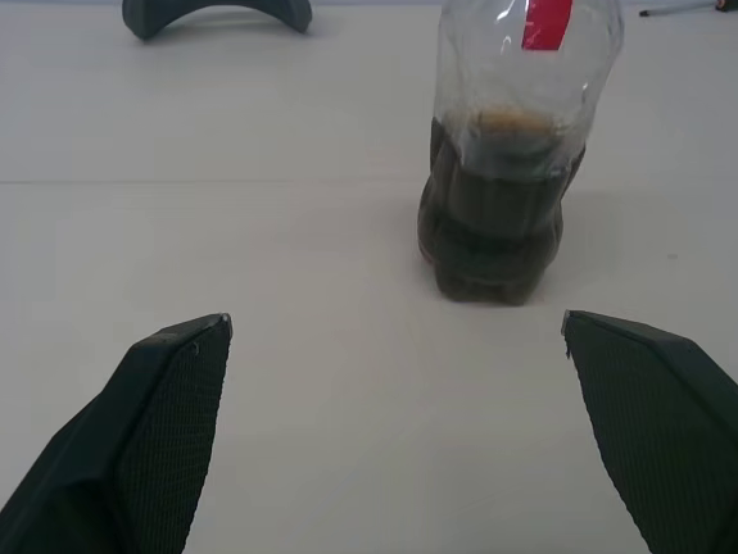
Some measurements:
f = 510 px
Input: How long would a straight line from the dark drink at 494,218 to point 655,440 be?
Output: about 13.0cm
